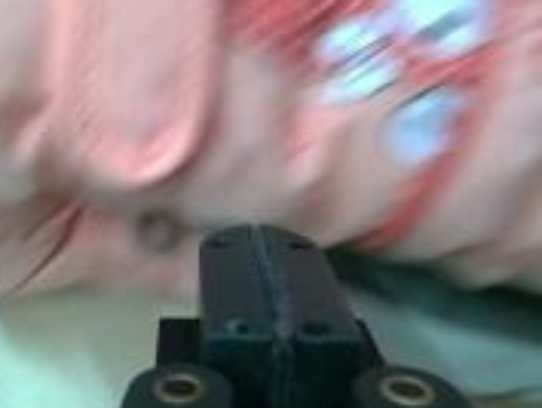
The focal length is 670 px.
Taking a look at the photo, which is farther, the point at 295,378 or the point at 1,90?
the point at 1,90

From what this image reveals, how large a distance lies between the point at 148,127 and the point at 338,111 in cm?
3.5

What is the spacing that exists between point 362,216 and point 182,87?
0.043 metres

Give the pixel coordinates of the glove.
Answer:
(151,59)

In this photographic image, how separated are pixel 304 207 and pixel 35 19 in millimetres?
61

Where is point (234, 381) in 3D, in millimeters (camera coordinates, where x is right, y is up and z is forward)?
(-4, -21, 77)

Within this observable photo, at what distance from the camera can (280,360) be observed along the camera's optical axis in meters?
0.076

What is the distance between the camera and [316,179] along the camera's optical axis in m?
0.128

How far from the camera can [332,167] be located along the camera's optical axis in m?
0.128

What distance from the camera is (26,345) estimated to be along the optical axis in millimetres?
162

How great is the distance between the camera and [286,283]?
0.289ft

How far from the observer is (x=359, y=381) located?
7.3 cm

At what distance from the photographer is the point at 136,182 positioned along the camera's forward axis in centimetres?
12.5

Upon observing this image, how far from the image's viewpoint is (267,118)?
0.126 meters

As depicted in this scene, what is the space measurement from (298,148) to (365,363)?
0.055 m

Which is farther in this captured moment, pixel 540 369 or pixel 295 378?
pixel 540 369

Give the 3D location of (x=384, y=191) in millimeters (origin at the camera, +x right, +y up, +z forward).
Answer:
(21, 2, 129)

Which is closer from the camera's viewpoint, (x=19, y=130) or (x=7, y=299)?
(x=19, y=130)
